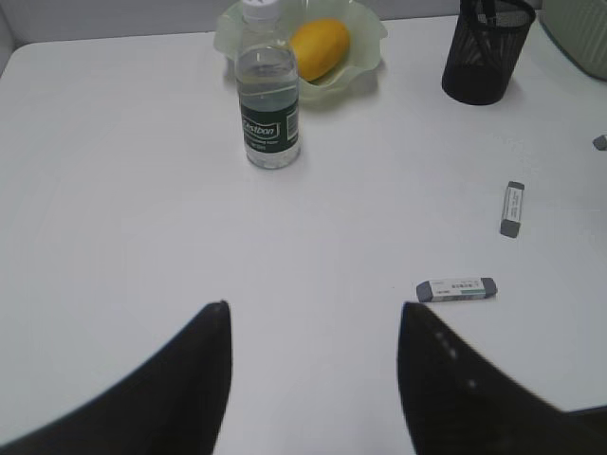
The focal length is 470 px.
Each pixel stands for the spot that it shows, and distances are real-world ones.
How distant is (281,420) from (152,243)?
0.650 feet

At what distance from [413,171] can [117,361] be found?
0.332 m

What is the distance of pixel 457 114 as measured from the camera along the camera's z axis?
0.559m

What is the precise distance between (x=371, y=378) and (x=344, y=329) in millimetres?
44

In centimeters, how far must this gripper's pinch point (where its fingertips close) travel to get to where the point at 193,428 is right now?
4.0

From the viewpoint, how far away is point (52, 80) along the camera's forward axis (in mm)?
595

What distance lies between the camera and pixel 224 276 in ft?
1.346

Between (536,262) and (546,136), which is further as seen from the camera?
(546,136)

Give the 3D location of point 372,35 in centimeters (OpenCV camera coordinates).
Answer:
(8.6, -22.1, 59.2)

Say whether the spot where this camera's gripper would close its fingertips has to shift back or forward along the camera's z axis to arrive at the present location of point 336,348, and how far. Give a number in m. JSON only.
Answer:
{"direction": "forward", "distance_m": 0.249}

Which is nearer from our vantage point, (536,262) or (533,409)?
(533,409)

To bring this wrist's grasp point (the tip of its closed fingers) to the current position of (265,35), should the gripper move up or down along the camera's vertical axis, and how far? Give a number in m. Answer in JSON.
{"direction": "up", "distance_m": 0.185}

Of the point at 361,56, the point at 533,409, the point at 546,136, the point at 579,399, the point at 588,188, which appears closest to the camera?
the point at 533,409

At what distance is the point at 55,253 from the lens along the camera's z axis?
1.393 ft

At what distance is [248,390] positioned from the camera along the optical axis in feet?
1.140

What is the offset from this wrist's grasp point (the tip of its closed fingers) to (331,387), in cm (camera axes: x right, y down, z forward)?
(1.8, 9.6, 22.9)

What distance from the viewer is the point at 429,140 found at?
0.527 meters

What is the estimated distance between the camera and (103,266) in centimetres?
41.5

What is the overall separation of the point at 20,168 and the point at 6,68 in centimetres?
20.3

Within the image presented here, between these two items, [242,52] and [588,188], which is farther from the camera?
[588,188]

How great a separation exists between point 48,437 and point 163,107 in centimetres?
53.8

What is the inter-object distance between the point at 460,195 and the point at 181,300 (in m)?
0.288

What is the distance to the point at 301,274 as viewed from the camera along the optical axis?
0.412 meters

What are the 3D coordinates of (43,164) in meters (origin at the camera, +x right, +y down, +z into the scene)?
(-0.275, -0.049, 0.498)

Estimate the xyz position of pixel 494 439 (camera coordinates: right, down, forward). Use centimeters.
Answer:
(2.6, 3.1, 6.4)

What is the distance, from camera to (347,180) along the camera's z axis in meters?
0.487

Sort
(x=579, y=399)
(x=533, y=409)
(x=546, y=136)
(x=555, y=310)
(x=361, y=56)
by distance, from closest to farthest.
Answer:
(x=533, y=409) → (x=579, y=399) → (x=555, y=310) → (x=546, y=136) → (x=361, y=56)
